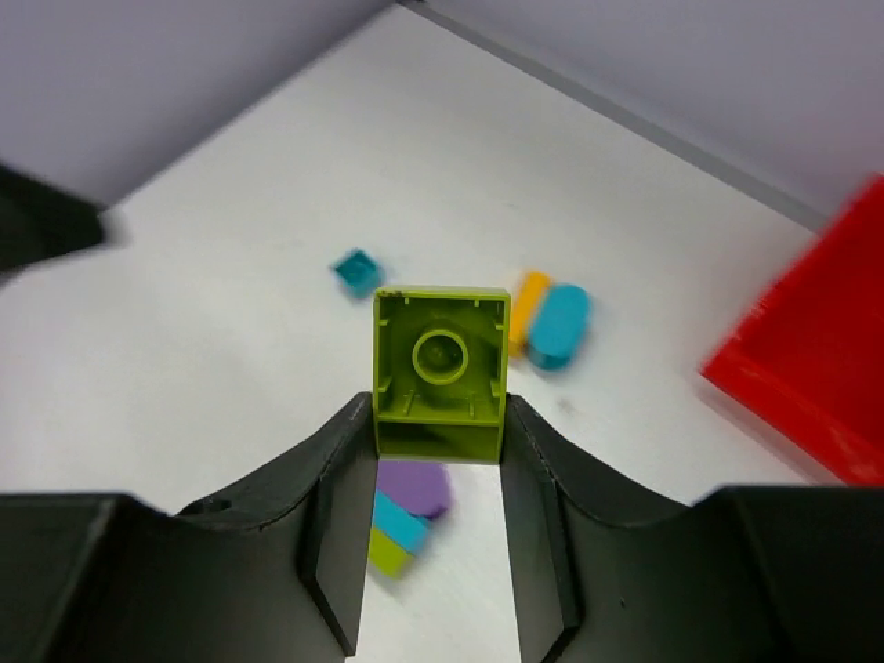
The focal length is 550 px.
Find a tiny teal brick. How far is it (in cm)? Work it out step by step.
Location: (361, 275)
Endpoints: (345, 287), (373, 260)
Span in the image = √((373 - 345)² + (287 - 260)²) = 39 px
Physical span ≈ 3.3 cm
Distance = focal length × physical span / span in the image = 550 × 3.3 / 39 = 46.5 cm
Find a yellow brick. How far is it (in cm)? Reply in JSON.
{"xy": [535, 283], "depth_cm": 42.4}
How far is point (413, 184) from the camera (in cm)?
52.8
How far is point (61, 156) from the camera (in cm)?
54.7
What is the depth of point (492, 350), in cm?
13.3
